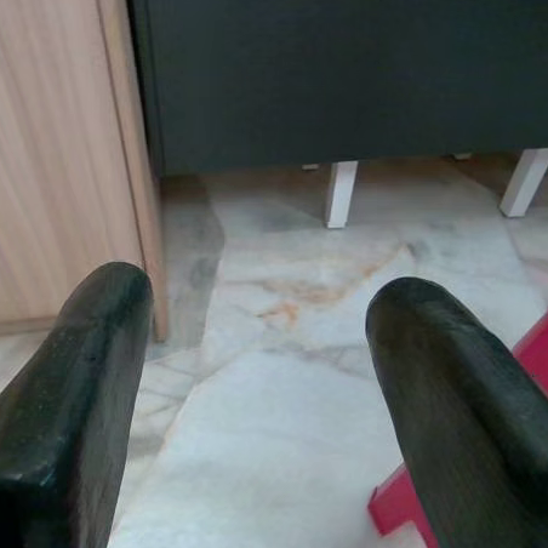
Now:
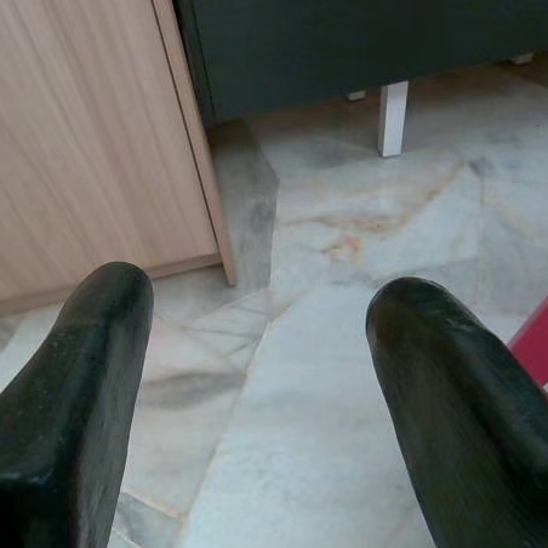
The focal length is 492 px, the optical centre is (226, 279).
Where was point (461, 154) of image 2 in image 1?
[401, 235]
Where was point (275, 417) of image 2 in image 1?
[189, 490]
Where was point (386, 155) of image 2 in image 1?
[331, 227]
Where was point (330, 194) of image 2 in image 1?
[273, 259]
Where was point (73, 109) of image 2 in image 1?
[11, 143]
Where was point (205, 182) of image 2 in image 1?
[144, 234]
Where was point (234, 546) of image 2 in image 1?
out of view
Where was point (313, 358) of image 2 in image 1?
[236, 428]
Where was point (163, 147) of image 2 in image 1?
[103, 193]
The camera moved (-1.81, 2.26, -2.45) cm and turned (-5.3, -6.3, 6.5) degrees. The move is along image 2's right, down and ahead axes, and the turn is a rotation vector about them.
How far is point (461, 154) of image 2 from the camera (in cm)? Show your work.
In image 1: (401, 235)
Lens distortion: small
Corrected for the turn = (401, 235) rotated by (5.3, 6.3, -6.5) degrees = (459, 161)
Parallax in y = 161 - 154 = 7 px, too small to triangulate
Estimated depth ≈ 102.3 cm
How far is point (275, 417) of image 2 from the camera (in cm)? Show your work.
In image 1: (189, 490)
Lens distortion: small
Corrected for the turn = (189, 490) rotated by (5.3, 6.3, -6.5) degrees = (264, 438)
Parallax in y = 438 - 417 = 21 px
Pixels from centre = 438 - 279 = 159 px
Depth = (focal length * move down - pixels from centre * move ahead) / parallax = (492 * 2.26 - 159 * (-2.45)) / 21 = (1111.92 - (-389.55)) / 21 = 1501.47 / 21 = 71.5 cm
